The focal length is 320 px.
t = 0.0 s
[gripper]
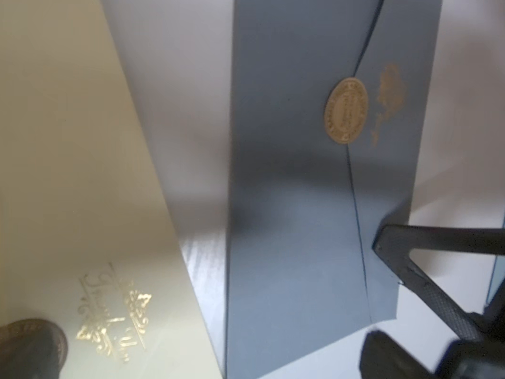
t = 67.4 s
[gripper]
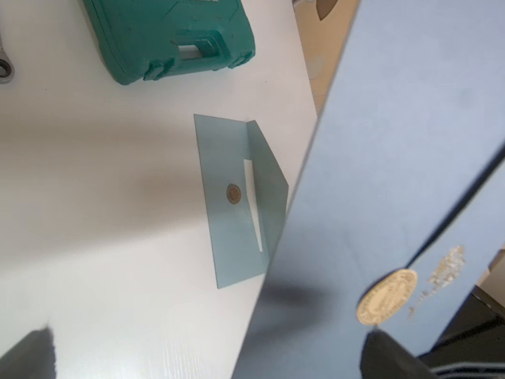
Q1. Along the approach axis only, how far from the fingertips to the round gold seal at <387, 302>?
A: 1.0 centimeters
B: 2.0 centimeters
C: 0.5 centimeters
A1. B

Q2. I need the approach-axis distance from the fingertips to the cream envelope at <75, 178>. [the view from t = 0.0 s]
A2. 2.0 centimeters

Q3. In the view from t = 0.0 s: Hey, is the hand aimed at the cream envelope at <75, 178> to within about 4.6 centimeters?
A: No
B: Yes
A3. A

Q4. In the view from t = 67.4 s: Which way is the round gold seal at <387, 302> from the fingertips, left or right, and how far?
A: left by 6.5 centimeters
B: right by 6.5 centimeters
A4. B

